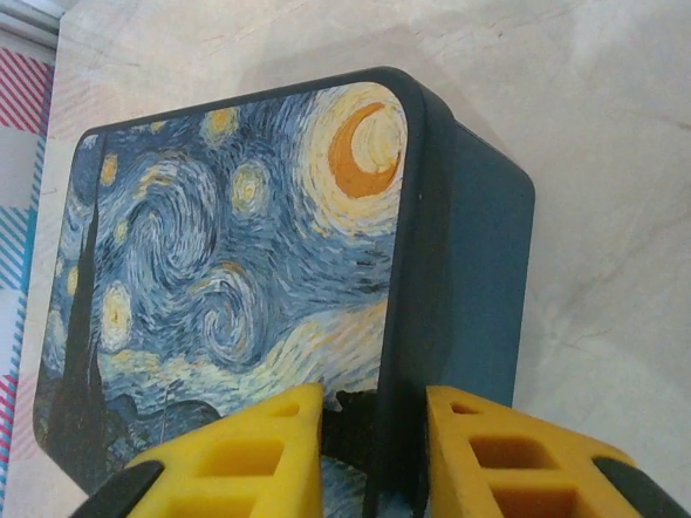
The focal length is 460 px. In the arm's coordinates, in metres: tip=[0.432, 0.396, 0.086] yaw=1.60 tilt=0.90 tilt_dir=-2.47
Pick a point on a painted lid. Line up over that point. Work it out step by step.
Painted lid: at (234, 249)
Going straight down, the gripper lands at: (376, 411)
Error right in the image ≈ -0.039 m
Error up in the image ≈ 0.037 m
Image right, in the arm's axes = (cos(yaw), sin(yaw)) = (cos(1.60), sin(1.60)) = (-0.029, 1.000)
Image up, in the arm's axes = (-sin(yaw), cos(yaw)) = (-1.000, -0.029)
Move = error right × image right + error up × image up = -0.039 × (-0.029, 1.000) + 0.037 × (-1.000, -0.029) = (-0.036, -0.040) m
New position = tip + move = (0.432, 0.396) + (-0.036, -0.040) = (0.396, 0.356) m
Length of the move = √((-0.036)² + (-0.040)²) = 0.054 m
Lined up before the move (within 0.02 m)? 0.054 ≥ 0.02, so no
